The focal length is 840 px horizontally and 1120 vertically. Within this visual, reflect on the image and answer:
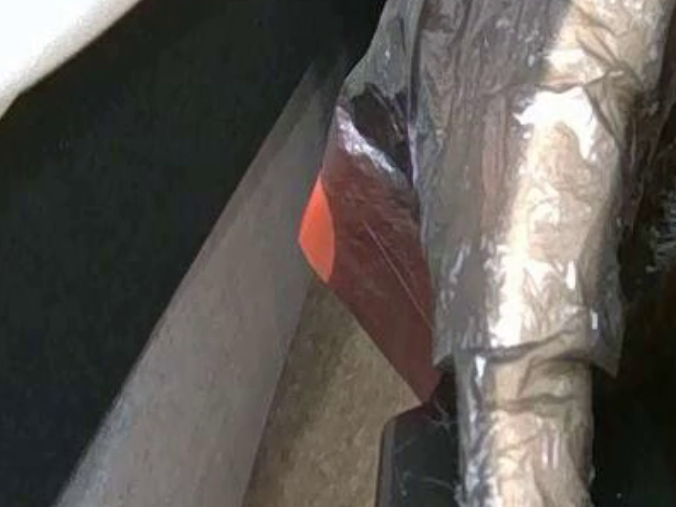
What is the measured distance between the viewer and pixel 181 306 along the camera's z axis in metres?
0.440

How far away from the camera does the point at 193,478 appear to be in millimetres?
467

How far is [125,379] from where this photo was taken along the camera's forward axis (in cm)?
39.1

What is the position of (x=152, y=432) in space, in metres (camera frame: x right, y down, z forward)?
(-0.090, 0.067, 0.422)

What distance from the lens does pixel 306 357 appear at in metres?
0.606

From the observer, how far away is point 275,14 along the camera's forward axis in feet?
1.487

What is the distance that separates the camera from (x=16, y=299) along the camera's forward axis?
31.4 centimetres

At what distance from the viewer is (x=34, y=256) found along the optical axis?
12.54 inches

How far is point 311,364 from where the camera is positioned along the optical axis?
60.4 centimetres

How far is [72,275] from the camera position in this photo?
34.1cm

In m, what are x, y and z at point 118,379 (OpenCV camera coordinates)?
(-0.097, 0.043, 0.385)
